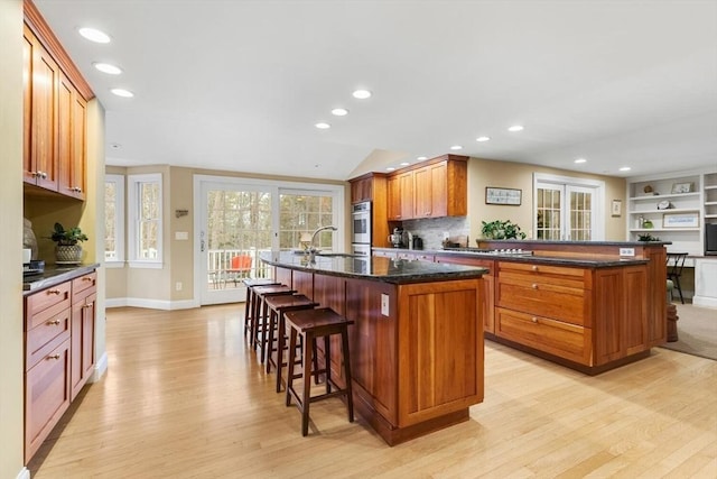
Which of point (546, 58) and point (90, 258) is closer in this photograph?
point (546, 58)

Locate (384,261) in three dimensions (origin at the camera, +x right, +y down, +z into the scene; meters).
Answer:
(0.22, 0.18, 2.91)

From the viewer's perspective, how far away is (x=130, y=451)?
1874mm

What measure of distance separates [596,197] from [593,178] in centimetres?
39

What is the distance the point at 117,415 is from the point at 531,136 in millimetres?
4539

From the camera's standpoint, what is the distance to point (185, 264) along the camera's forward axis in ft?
17.9

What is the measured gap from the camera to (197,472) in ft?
5.59

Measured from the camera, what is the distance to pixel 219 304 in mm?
5754

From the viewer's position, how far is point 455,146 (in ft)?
14.8

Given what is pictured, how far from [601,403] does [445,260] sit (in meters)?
2.25

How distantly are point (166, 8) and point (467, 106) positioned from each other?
7.68ft

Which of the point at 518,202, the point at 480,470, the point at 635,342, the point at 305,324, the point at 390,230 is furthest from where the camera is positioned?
the point at 390,230

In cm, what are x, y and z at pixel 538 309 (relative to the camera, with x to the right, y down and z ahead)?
(160, 62, 316)

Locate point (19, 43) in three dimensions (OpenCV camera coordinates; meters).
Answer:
(-1.55, -0.90, 1.62)

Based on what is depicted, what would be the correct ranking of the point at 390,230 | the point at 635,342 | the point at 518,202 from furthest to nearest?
the point at 390,230 → the point at 518,202 → the point at 635,342

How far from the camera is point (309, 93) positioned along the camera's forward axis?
2805 millimetres

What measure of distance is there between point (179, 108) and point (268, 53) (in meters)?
1.39

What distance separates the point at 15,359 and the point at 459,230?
15.7ft

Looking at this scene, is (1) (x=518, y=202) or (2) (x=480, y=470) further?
(1) (x=518, y=202)

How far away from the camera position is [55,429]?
2.08 m

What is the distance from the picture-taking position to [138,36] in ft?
6.47

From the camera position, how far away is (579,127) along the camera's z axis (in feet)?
12.2

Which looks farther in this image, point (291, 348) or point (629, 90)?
point (629, 90)
